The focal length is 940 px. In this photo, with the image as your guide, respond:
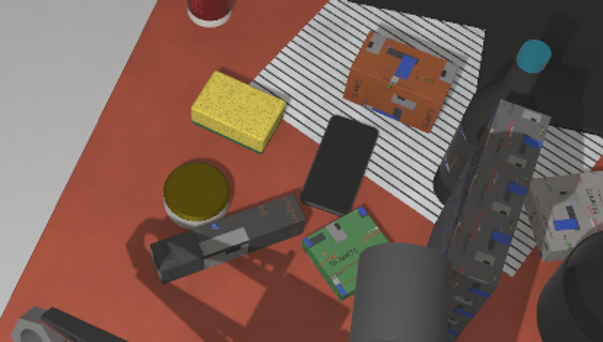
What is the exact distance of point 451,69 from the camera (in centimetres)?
126.0

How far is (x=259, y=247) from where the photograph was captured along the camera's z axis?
118.6 cm

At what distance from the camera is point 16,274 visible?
180.0 centimetres

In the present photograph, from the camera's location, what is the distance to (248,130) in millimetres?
1229

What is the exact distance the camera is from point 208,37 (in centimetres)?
134.1

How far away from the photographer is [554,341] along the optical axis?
114.5 centimetres

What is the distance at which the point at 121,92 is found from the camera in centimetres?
128.3

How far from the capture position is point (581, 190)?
4.059ft

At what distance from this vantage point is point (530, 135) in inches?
37.68
